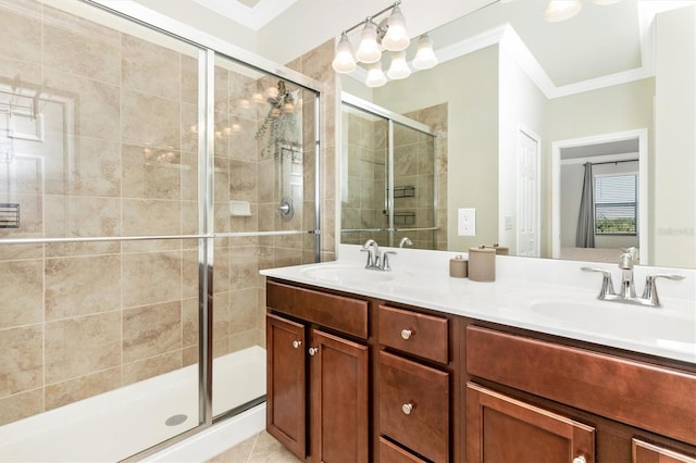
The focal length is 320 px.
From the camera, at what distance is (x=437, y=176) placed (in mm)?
1630

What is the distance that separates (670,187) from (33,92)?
9.34ft

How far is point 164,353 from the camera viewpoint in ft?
7.23

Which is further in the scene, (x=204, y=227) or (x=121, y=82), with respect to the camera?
(x=121, y=82)

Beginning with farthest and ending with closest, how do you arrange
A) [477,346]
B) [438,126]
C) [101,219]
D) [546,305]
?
[101,219]
[438,126]
[546,305]
[477,346]

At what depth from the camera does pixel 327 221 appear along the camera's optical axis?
2.09 metres

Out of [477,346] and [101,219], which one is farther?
[101,219]

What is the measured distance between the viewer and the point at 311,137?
2162 millimetres

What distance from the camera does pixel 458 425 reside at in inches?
36.0

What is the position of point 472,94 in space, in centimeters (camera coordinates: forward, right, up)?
(152, 58, 65)

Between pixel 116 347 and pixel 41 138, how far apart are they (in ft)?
4.18

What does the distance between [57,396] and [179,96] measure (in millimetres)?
1915

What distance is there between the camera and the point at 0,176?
1639mm

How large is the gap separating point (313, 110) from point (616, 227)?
173 cm

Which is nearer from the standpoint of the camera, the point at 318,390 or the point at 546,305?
the point at 546,305

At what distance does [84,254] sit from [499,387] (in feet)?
7.37

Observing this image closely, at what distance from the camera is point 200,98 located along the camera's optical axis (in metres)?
1.74

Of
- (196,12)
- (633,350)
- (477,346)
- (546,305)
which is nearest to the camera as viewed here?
(633,350)

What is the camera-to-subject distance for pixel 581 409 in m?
0.71

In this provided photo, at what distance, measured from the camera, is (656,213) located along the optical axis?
43.0 inches

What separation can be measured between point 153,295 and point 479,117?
223cm

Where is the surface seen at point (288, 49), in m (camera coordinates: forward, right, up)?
(2.36, -0.43, 1.32)

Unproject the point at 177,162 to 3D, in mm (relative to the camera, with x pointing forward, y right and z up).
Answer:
(2168, -1137, 461)
